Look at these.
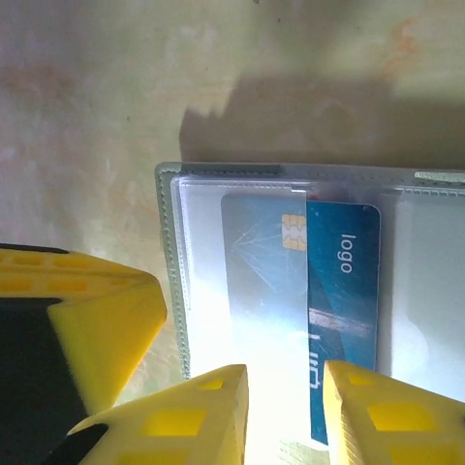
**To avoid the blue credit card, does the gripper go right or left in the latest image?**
left

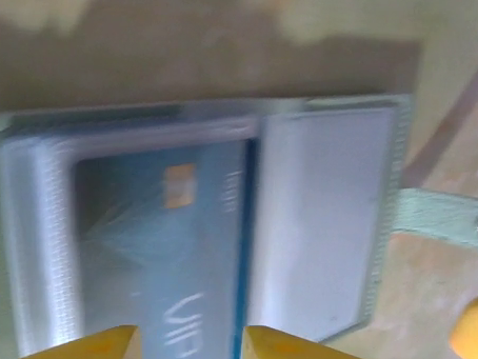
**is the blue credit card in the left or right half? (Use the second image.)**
left

